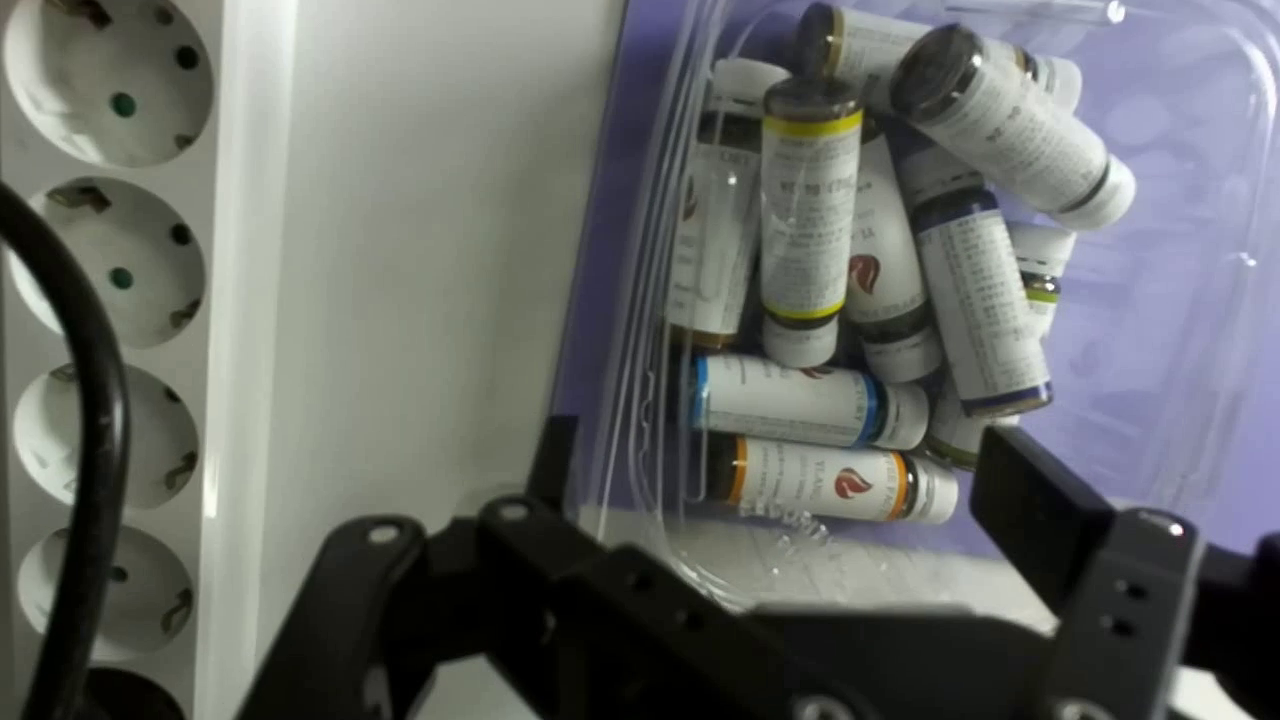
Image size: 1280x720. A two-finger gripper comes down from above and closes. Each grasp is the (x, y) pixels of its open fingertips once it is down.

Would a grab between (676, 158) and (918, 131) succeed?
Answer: No

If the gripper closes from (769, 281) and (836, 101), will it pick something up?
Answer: No

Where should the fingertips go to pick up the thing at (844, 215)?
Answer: [[705, 200], [896, 186]]

